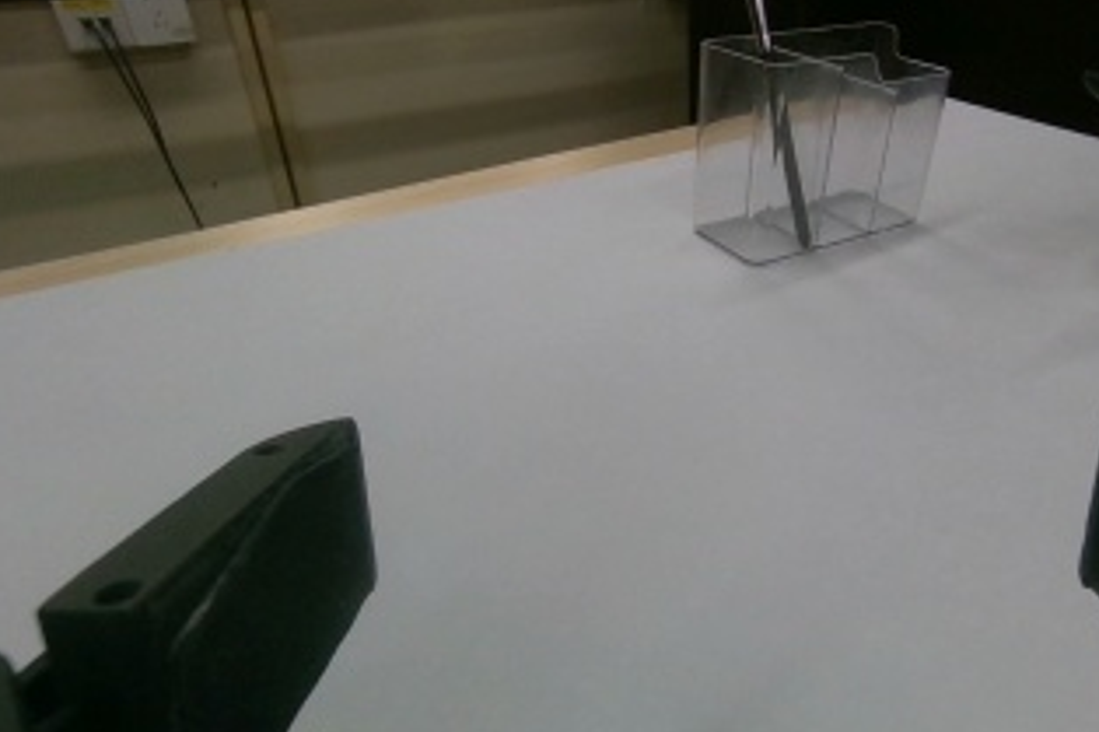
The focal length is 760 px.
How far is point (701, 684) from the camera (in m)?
0.20
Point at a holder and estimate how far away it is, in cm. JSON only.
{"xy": [817, 110], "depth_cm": 36.2}
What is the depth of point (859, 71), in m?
0.39
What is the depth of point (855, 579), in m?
0.23
